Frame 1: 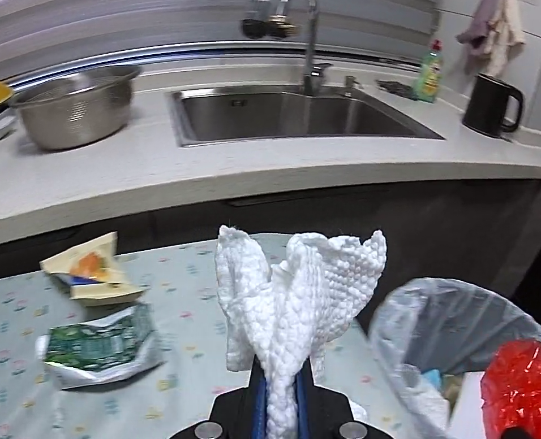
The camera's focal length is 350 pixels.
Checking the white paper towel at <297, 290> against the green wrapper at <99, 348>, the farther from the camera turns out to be the green wrapper.
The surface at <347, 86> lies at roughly 96.6 centimeters from the camera.
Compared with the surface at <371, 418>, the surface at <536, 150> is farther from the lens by 59.4 centimeters.
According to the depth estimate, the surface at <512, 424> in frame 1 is 10.9 centimeters from the camera.
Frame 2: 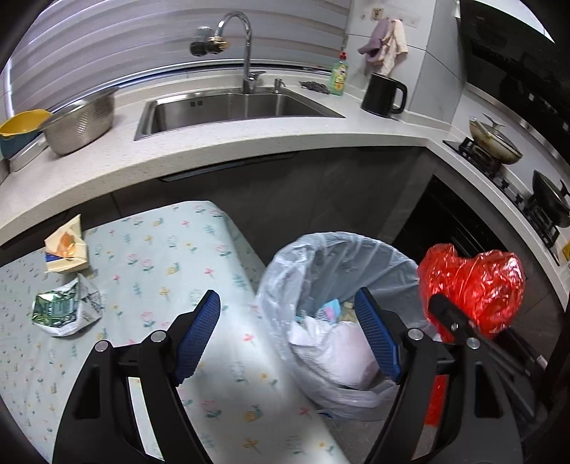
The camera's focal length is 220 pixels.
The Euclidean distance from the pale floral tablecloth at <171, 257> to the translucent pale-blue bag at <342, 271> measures 27.8 centimeters.
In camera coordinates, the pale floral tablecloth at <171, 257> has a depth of 26.4 centimeters.
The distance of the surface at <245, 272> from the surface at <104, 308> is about 20.2 centimeters.
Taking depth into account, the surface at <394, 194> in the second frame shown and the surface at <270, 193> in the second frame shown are 61.0 centimeters apart.
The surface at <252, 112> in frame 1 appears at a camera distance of 94.5 centimeters.
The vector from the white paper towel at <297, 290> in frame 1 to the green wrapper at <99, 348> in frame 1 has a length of 24.6 centimeters.
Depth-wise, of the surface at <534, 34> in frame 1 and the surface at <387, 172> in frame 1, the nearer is the surface at <387, 172> in frame 1.
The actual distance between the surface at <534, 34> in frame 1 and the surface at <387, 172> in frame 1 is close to 76.5 centimeters.
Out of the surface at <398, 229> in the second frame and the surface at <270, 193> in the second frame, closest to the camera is the surface at <270, 193> in the second frame.
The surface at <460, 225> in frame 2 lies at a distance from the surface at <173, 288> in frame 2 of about 93.9 centimeters.
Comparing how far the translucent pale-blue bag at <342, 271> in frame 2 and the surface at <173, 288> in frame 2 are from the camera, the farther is the translucent pale-blue bag at <342, 271> in frame 2.
